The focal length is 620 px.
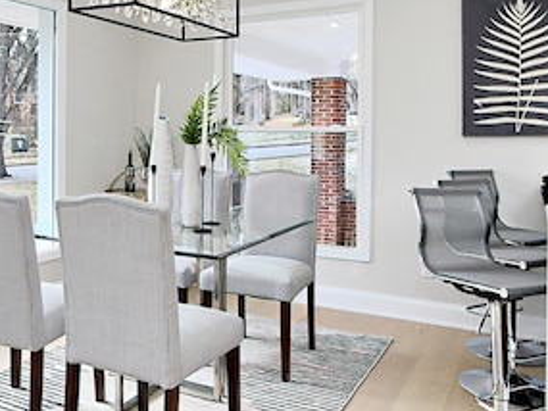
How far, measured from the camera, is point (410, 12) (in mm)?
4222

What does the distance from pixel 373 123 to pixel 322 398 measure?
6.76 ft

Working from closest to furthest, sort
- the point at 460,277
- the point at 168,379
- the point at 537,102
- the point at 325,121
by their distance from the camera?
1. the point at 168,379
2. the point at 460,277
3. the point at 537,102
4. the point at 325,121

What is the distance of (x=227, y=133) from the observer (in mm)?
3201

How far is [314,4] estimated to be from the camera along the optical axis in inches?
177

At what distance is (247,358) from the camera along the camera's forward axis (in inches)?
138

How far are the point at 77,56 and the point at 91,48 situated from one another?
0.58ft

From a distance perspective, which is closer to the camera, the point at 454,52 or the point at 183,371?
the point at 183,371

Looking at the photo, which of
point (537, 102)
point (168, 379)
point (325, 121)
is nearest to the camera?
point (168, 379)

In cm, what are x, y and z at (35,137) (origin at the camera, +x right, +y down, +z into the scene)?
(-174, -50, 432)

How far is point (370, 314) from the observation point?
448 cm

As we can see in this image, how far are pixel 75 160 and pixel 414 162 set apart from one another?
2.42 metres

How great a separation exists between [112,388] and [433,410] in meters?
1.46

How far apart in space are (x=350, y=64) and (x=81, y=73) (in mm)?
2003

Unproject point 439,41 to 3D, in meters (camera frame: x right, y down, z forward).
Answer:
(1.07, -1.09, 4.17)

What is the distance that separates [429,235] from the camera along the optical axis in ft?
8.74

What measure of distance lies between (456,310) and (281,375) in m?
1.52

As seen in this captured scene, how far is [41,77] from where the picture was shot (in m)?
4.29

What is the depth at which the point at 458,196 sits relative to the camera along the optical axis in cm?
261

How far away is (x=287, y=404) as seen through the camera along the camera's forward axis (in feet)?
9.59

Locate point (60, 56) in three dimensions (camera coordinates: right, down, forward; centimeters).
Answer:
(-155, -108, 428)

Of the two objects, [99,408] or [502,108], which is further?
[502,108]

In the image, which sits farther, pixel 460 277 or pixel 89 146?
pixel 89 146
